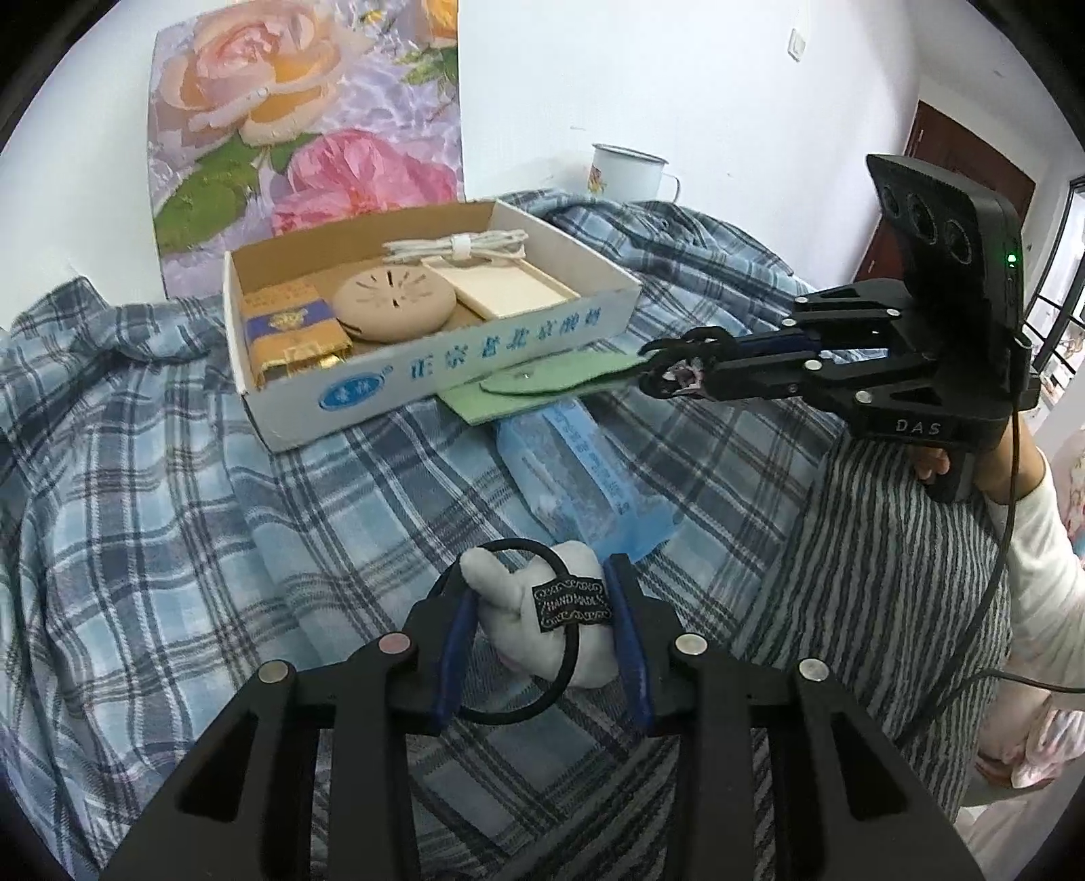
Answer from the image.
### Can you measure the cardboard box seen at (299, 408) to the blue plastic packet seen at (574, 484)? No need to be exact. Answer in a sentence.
I get 12 centimetres.

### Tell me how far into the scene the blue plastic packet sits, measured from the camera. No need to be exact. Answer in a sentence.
The depth is 15 centimetres.

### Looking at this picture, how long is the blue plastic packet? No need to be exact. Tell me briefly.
8 centimetres.

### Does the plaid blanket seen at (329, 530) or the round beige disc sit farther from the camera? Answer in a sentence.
The round beige disc lies farther out.

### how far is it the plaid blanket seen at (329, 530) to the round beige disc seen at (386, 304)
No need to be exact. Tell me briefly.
Best guess: 14 centimetres.

